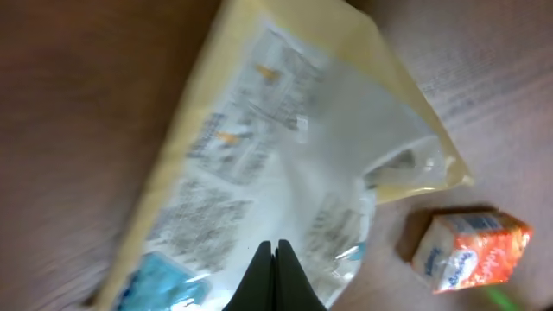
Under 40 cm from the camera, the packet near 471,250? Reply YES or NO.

YES

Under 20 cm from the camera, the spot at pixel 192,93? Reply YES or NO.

YES

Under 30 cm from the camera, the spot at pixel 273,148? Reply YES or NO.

YES

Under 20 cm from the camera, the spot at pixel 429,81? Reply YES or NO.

YES

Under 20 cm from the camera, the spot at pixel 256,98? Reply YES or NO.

YES

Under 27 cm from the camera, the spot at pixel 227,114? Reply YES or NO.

YES

